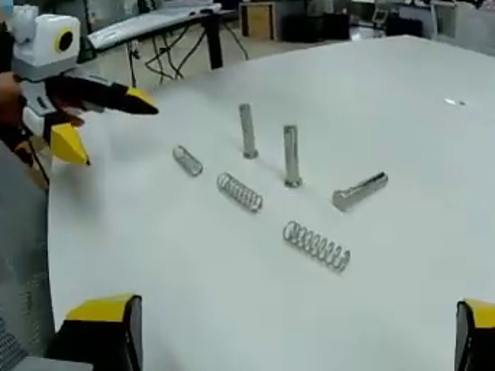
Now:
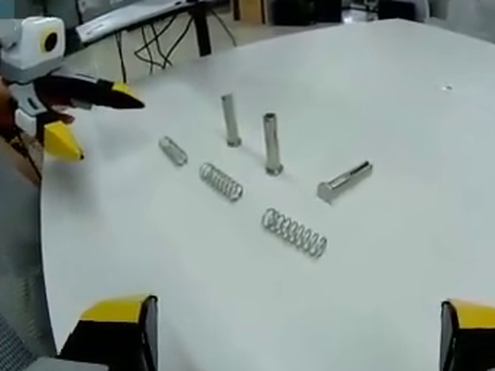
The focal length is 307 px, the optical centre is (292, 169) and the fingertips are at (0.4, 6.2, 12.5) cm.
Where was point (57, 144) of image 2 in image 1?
[63, 147]
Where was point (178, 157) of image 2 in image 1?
[193, 167]
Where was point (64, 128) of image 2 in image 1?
[72, 131]
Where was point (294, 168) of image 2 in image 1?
[311, 179]
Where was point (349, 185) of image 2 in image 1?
[364, 194]
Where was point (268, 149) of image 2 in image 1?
[287, 162]
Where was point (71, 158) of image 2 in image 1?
[78, 163]
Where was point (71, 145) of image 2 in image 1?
[78, 150]
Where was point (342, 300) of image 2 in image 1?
[363, 312]
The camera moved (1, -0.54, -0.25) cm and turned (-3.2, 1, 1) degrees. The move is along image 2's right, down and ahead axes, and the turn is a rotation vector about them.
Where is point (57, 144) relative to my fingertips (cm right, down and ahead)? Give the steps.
Same point in image 1: (63, 147)
Lens distortion: too large to triangulate
Estimated depth ≈ 21.4 cm
Right of the camera ≈ -21.0 cm
Down from the camera ≈ -2.3 cm
Offset = (right, down, depth) - fingertips = (-21.0, -2.3, 21.4) - (0.4, 6.2, 12.5) = (-21.4, -8.5, 8.9) cm
Between the fingers? no
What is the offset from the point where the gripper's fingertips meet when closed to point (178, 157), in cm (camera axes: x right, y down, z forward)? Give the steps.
Same point in image 1: (193, 167)
Lens distortion: small
Without the rotation = (193, 167) rotated by (3.2, -1, -1) degrees = (187, 152)
Disparity in x = 187 - 178 = 9 px, too small to triangulate
Estimated depth ≈ 31.1 cm
Right of the camera ≈ -12.1 cm
Down from the camera ≈ -1.3 cm
Offset = (right, down, depth) - fingertips = (-12.1, -1.3, 31.1) - (0.4, 6.2, 12.5) = (-12.5, -7.5, 18.6) cm
Between the fingers? no
